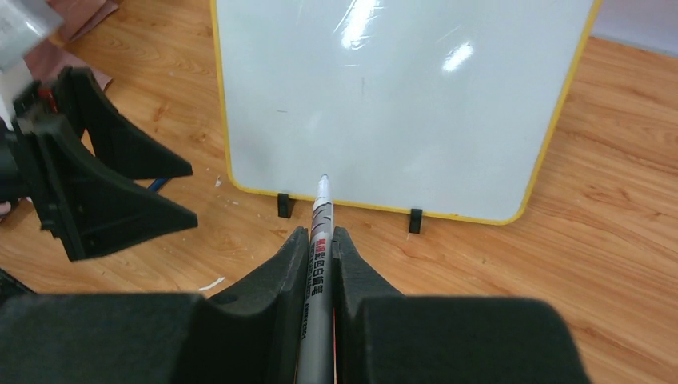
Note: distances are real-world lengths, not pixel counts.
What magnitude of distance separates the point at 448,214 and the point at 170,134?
16.07 inches

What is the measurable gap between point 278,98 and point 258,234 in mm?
172

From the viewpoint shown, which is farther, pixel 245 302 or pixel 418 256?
pixel 418 256

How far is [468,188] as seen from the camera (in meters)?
0.371

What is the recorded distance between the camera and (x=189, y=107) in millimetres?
528

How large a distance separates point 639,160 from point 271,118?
0.472 metres

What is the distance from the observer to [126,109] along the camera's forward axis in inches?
21.07

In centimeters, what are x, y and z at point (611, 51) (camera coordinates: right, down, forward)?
(42.2, -21.2, 52.0)

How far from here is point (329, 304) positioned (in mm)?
102

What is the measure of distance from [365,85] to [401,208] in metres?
0.146

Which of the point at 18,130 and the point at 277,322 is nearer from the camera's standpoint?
the point at 277,322

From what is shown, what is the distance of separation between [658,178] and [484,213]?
0.250 metres

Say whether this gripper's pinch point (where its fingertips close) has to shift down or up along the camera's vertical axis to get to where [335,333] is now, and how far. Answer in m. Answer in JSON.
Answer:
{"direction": "down", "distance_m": 0.020}

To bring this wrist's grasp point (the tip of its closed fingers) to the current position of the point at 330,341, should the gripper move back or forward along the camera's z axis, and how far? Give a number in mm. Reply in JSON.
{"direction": "back", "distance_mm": 57}

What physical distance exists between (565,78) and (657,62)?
351mm

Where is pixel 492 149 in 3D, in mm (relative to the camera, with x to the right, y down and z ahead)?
(158, -41, 345)

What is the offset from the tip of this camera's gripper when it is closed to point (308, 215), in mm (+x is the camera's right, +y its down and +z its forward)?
(-29, 13, 289)

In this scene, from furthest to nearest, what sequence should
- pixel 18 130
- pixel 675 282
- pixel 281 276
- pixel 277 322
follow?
pixel 675 282 > pixel 18 130 > pixel 281 276 > pixel 277 322

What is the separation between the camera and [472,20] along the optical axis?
29.9 centimetres

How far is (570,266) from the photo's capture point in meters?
0.391

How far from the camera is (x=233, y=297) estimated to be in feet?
0.247

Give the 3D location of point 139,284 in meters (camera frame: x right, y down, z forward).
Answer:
(-0.239, 0.115, 0.415)

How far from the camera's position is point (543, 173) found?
443 millimetres

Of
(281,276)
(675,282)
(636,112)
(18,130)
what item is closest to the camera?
(281,276)

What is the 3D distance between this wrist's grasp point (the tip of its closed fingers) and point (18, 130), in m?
0.197

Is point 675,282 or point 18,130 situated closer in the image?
point 18,130

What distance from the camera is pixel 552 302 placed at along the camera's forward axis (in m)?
0.376
